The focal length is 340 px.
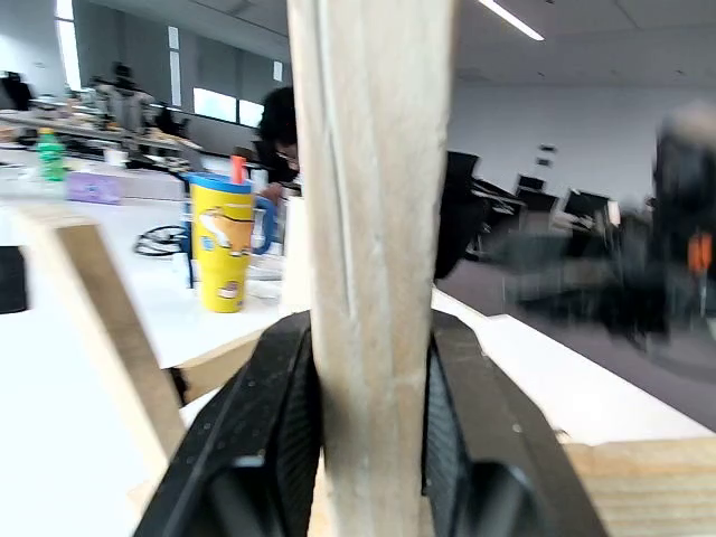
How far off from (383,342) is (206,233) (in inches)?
20.15

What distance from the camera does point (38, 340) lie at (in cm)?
41.3

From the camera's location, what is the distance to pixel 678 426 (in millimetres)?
527

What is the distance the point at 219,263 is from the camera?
527mm

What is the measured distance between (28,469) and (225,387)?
1.149 ft

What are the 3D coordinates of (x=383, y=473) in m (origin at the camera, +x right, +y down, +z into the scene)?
(0.004, 0.040, 0.075)

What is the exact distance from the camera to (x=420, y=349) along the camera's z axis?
65 millimetres

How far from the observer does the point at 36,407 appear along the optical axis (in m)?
0.326

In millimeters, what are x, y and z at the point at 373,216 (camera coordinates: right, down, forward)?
(1, -14, 60)

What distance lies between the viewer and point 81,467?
0.929ft

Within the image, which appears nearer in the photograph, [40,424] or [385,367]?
[385,367]

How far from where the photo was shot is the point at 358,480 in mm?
76

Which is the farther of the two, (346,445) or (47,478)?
(47,478)

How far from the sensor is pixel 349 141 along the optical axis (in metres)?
0.058

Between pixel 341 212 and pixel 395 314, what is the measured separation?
2.1 cm

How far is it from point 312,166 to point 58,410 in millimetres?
421

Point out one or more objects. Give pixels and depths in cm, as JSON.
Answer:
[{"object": "tall leg", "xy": [376, 224], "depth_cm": 6.1}]

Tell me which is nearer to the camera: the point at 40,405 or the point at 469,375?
the point at 469,375
